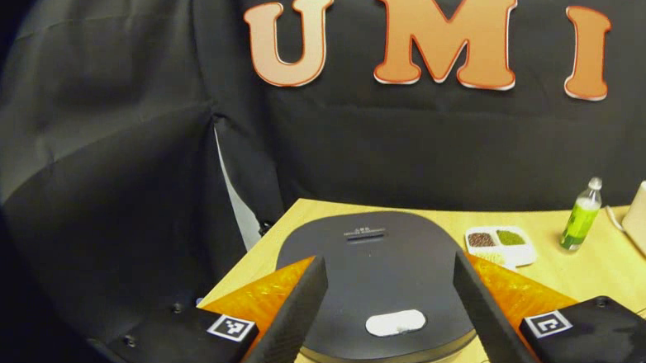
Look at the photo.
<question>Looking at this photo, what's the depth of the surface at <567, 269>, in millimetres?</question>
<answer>It's roughly 346 millimetres from the lens.</answer>
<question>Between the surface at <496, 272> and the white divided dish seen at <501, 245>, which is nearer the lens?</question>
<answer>The surface at <496, 272>, it seems.</answer>
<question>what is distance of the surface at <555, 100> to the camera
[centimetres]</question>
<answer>The camera is 44.4 centimetres from the surface at <555, 100>.</answer>
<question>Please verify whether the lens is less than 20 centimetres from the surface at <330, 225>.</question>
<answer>No.</answer>
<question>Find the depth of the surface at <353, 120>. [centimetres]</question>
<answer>Close to 70.8 centimetres.</answer>
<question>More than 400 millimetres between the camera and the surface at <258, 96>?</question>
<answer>Yes.</answer>
